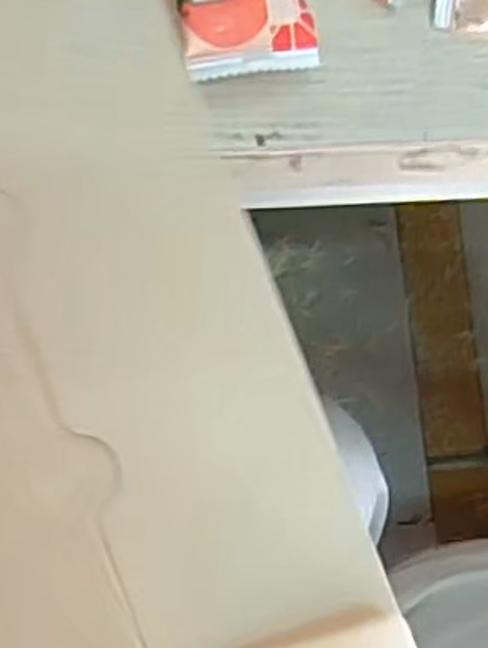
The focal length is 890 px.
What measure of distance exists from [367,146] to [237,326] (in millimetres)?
87

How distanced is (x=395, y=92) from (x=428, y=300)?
0.82m

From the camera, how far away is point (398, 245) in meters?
1.10

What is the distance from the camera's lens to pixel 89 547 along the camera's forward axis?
218 mm

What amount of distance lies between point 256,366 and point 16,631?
0.09 metres

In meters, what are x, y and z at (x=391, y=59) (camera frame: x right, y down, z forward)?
(0.042, -0.076, 0.297)

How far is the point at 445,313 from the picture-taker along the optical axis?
109.7 centimetres

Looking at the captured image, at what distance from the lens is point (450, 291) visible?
1104 millimetres

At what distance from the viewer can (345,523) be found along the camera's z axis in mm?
226

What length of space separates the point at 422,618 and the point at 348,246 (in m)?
0.69

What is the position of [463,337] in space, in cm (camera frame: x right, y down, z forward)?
(24.9, 2.4, 109.2)

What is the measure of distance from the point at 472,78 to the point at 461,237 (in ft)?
2.73

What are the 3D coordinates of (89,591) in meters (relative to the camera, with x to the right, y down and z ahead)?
(-0.039, 0.068, 0.216)

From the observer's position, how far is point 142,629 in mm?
215

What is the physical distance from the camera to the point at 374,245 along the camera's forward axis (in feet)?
3.61

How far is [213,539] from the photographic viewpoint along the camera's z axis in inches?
8.78

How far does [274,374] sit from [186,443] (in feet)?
0.09

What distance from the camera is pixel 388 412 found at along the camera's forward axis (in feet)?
3.48
